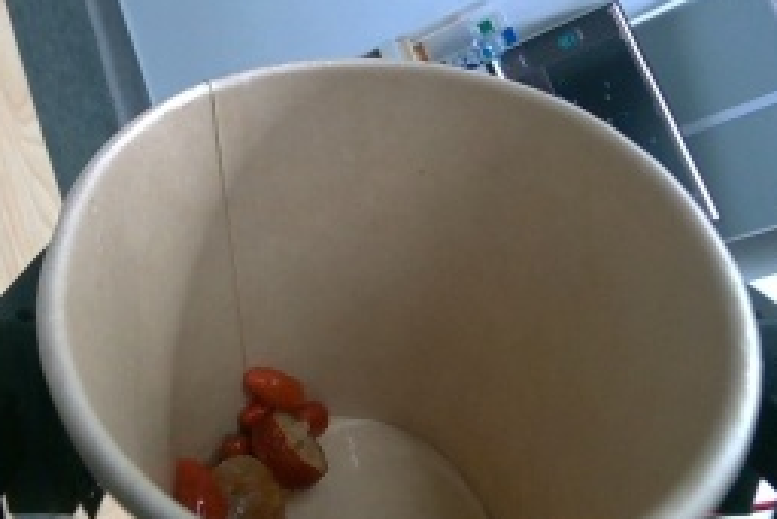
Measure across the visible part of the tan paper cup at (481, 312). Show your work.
True size ≈ 7.3 cm
Opposite edges: (40, 312), (751, 312)
Size in pixels = 751 − 40 = 711 px
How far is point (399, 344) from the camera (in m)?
0.134
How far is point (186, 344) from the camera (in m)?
0.109
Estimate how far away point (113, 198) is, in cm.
8.3
